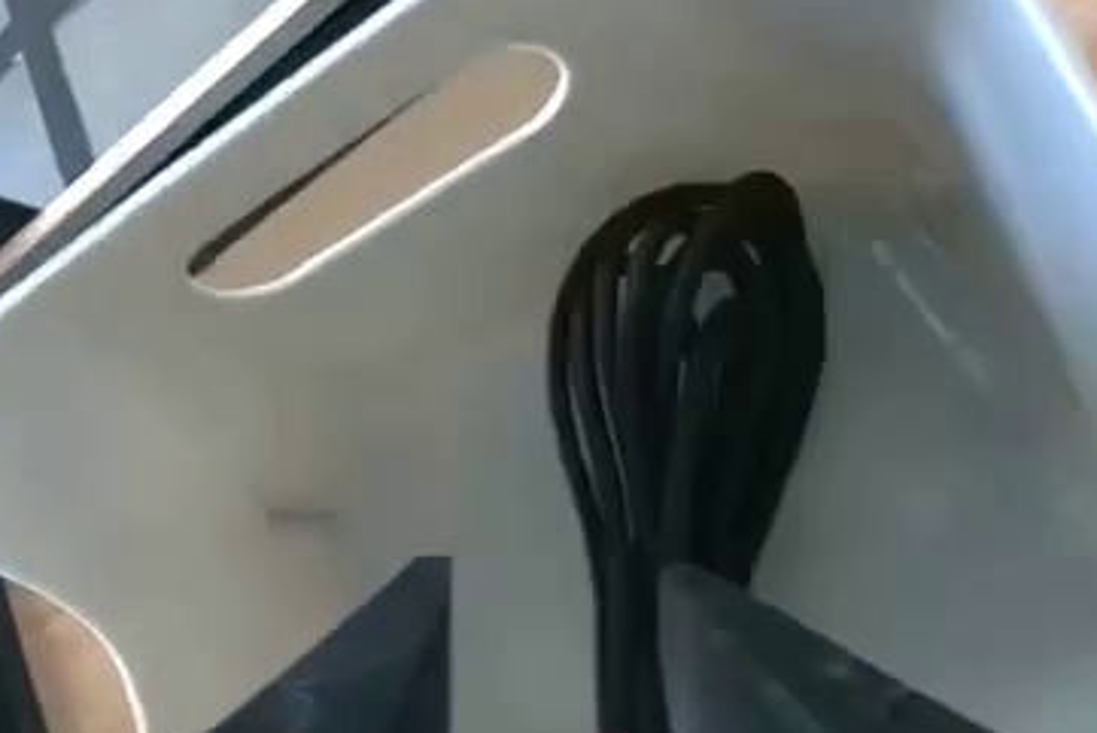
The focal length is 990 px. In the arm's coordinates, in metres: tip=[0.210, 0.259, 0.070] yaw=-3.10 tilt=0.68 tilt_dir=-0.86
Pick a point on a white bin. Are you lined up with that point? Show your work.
White bin: pixel (1071, 542)
Where the gripper would land if lowered vertically: (644, 605)
Gap right in the image ≈ 0.054 m
Gap up in the image ≈ 0.009 m
Image right, in the arm's axes = (cos(yaw), sin(yaw)) = (cos(-3.10), sin(-3.10)) = (-0.999, -0.042)
Image up, in the arm's axes = (-sin(yaw), cos(yaw)) = (0.042, -0.999)
Move = gap right × image right + gap up × image up = 0.054 × (-0.999, -0.042) + 0.009 × (0.042, -0.999) = (-0.054, -0.011) m
Target = tip + move = (0.210, 0.259) + (-0.054, -0.011) = (0.156, 0.248) m
Distance to move = √((-0.054)² + (-0.011)²) = 0.055 m
Lined up (within 0.02 m)? 0.055 ≥ 0.02, so no
